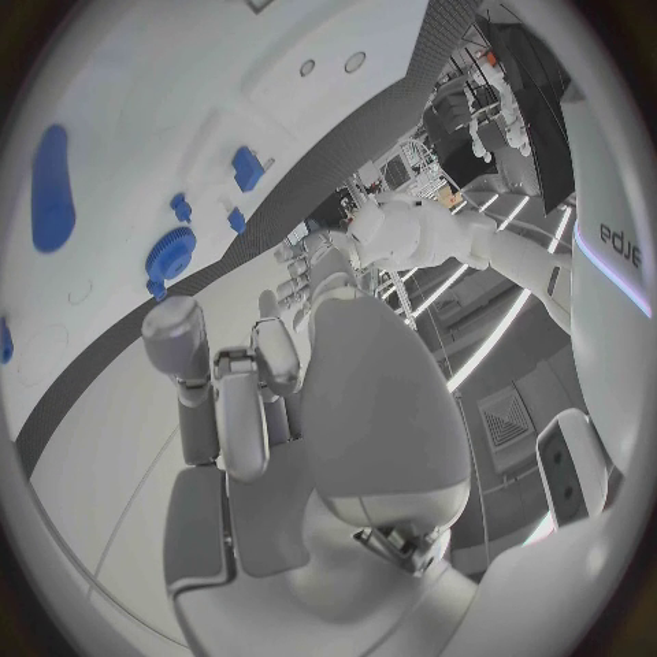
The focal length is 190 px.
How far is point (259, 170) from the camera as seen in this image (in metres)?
0.126

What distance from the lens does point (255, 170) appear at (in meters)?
0.123

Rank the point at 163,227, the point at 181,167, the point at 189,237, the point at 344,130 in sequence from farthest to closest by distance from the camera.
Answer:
the point at 344,130, the point at 189,237, the point at 163,227, the point at 181,167

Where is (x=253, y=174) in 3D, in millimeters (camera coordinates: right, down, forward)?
(-55, -100, 124)

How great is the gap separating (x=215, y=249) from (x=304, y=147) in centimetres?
19.3

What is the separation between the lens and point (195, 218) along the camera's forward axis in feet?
0.512

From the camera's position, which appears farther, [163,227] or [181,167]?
[163,227]

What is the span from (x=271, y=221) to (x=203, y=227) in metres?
0.241

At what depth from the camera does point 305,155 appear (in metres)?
0.227

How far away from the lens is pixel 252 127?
110 mm

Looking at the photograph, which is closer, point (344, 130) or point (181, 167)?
point (181, 167)

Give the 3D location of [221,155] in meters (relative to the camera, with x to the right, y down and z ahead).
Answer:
(-0.083, -0.113, 0.112)

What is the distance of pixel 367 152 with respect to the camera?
0.405 metres

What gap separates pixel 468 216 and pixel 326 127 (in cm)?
34.7

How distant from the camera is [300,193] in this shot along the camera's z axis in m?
0.380

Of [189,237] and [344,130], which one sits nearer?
[189,237]

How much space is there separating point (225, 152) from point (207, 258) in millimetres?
196

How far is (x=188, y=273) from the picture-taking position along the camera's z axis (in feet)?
0.817

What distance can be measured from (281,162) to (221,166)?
0.316 feet

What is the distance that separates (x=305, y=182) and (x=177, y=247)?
0.284m

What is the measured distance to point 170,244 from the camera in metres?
0.138

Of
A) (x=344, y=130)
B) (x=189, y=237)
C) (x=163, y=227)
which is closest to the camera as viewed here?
(x=163, y=227)

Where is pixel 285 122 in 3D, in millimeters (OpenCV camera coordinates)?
(-35, -153, 129)
